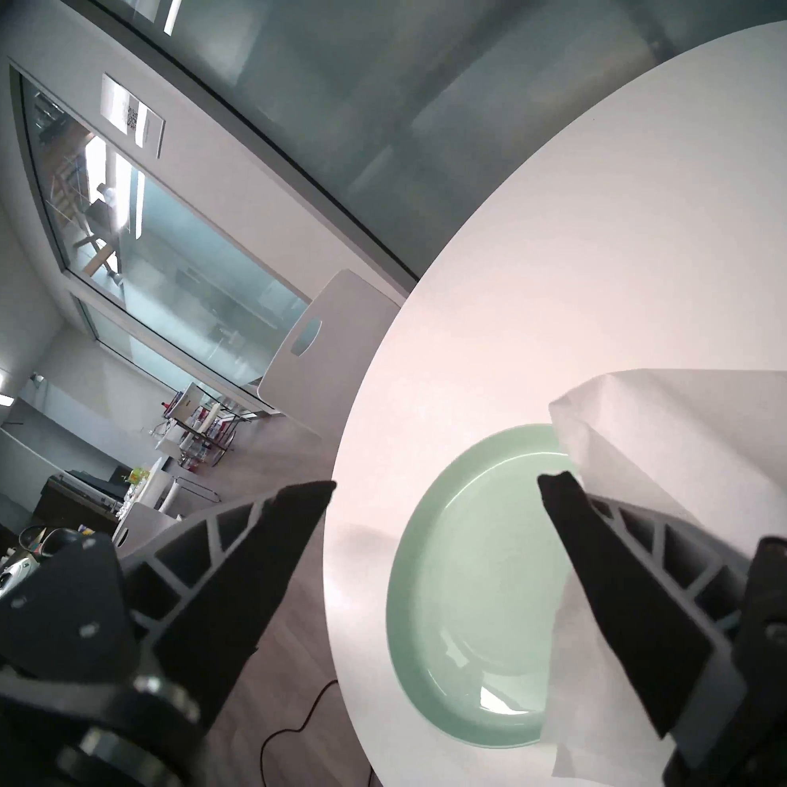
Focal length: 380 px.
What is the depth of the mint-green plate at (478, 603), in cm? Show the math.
Real size ≈ 18.7 cm
Edges: (451, 736), (505, 430)
Size in pixels = √((505 - 451)² + (736 - 430)²) = 311 px
Depth = focal length · real size / size in pixels = 380 · 18.7 / 311 = 22.8 cm
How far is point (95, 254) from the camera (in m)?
2.495
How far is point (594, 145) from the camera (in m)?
0.511
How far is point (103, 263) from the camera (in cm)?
261.4
